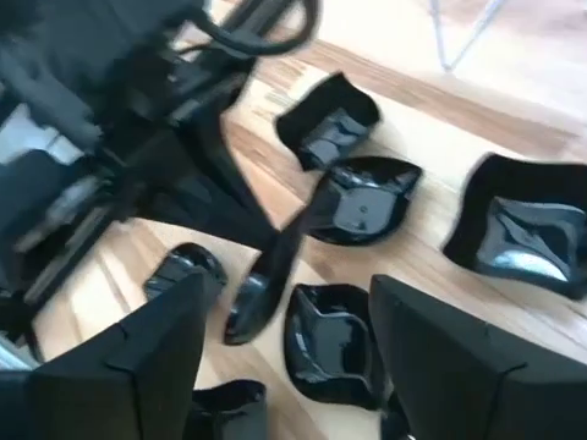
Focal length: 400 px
Input: Which of these two is farther away from the gripper's fingertips: the black teardrop plate near <532, 237> or the small glossy dish near <190, 258>?
a: the black teardrop plate
b: the small glossy dish
Output: b
Input: Given the fingertips' 30cm straight-line range, does the black dish near <330, 352> lie in range?
a: Yes
b: No
Output: a
